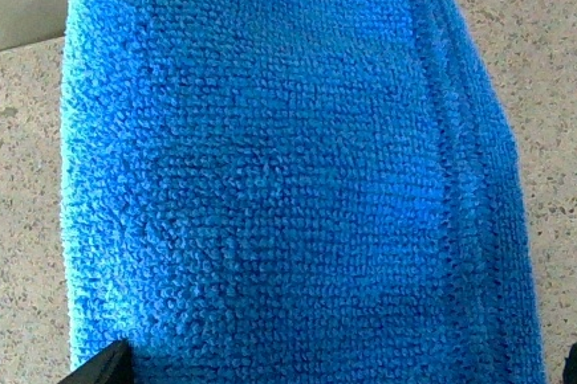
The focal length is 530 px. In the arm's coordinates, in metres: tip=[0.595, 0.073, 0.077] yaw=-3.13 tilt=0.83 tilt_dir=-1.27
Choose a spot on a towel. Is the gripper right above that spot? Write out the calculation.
Towel: pixel (293, 217)
Where the gripper would land: (344, 362)
Gap right in the image: about -0.008 m
Gap up in the image: about 0.026 m
Image right, in the arm's axes = (cos(yaw), sin(yaw)) = (cos(-3.13), sin(-3.13)) = (-1.000, -0.012)
Image up, in the arm's axes = (-sin(yaw), cos(yaw)) = (0.012, -1.000)
Move = gap right * image right + gap up * image up = -0.008 * (-1.000, -0.012) + 0.026 * (0.012, -1.000) = (0.008, -0.026) m
New position = tip + move = (0.595, 0.073) + (0.008, -0.026) = (0.603, 0.047) m
Length of the move = sqrt(0.008^2 + (-0.026)^2) = 0.027 m
Lined up (within 0.02 m)? 0.027 >= 0.02, so no
